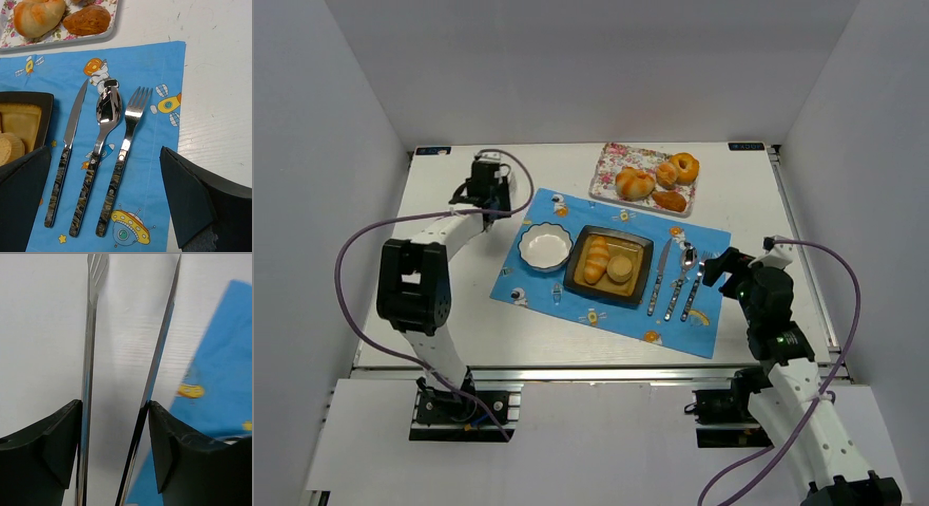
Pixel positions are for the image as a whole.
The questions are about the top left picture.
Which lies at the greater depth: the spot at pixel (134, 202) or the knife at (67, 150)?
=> The knife at (67, 150).
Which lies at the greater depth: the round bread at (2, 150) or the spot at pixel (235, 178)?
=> The round bread at (2, 150).
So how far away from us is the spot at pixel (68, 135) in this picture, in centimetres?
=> 31.9 centimetres.
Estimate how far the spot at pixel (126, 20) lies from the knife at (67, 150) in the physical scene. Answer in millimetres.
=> 242 millimetres.
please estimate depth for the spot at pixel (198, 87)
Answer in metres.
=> 0.284 metres.
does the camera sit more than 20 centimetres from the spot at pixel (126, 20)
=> Yep.
